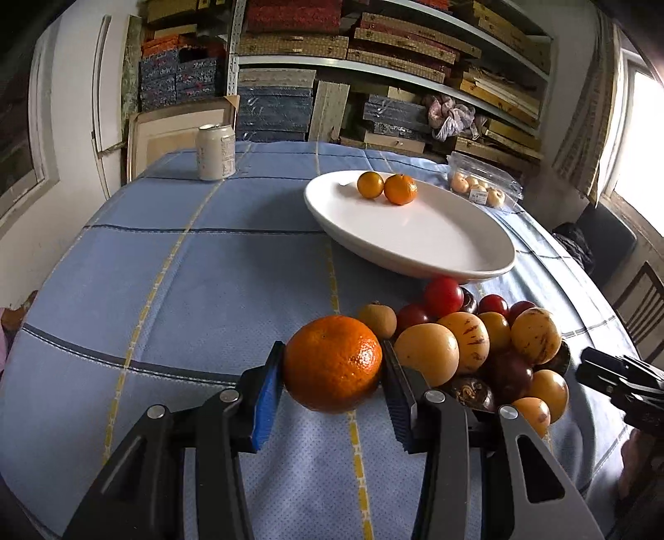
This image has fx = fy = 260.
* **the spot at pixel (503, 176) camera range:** 44.1 centimetres.
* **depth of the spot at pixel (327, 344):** 9.9 centimetres.
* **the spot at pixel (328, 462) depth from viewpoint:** 11.6 centimetres.
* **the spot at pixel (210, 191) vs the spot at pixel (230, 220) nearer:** The spot at pixel (230, 220).
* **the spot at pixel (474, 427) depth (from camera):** 6.5 centimetres.
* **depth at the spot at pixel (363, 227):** 28.3 centimetres.
